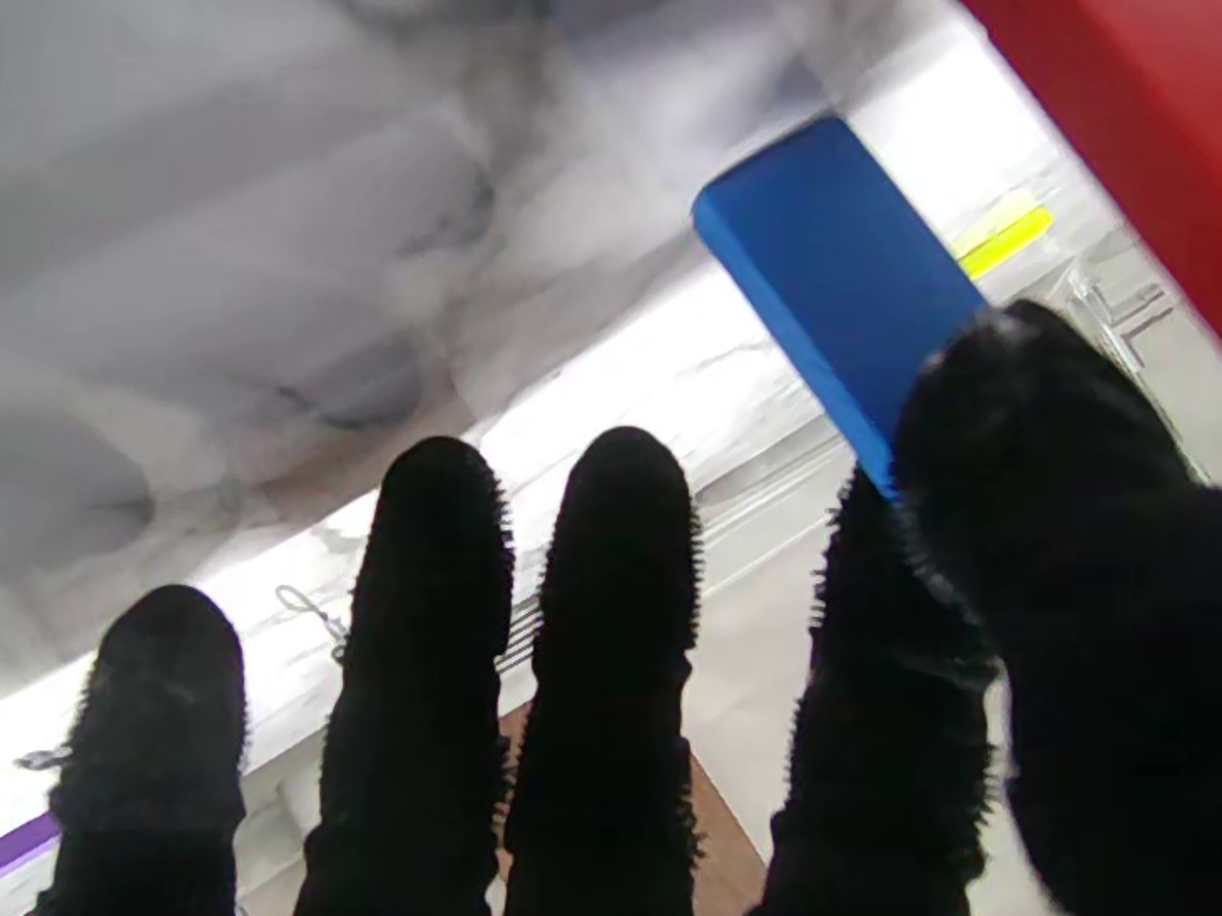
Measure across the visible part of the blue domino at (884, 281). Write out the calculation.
Real size ≈ 2.1 cm
Endpoints: (785, 352), (941, 242)
Size in the image = √((941 − 785)² + (352 − 242)²) = 191 px
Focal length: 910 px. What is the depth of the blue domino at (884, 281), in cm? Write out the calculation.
Depth = focal length × real size / size in the image = 910 × 2.1 / 191 = 10.0 cm
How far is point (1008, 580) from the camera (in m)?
0.066
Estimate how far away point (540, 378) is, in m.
0.133
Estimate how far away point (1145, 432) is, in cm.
6.8
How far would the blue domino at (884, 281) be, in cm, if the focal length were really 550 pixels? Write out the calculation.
Depth = focal length × real size / size in the image = 550 × 2.1 / 191 = 6.0 cm
